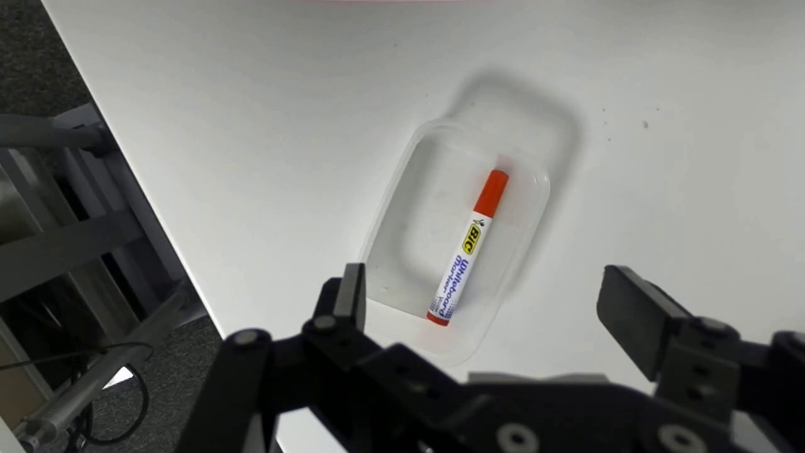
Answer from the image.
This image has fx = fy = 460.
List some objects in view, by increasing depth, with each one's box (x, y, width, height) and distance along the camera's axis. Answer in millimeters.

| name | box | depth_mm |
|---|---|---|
| red whiteboard marker | [426, 169, 83, 157] | 359 |
| clear plastic container | [363, 120, 187, 246] | 363 |

